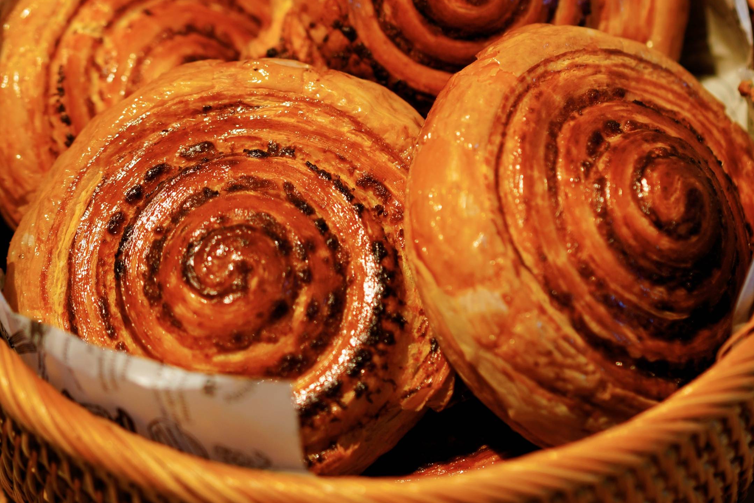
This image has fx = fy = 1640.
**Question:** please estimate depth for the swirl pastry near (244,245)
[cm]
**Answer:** 38.9cm

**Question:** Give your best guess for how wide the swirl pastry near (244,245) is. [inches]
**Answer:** 4.3in

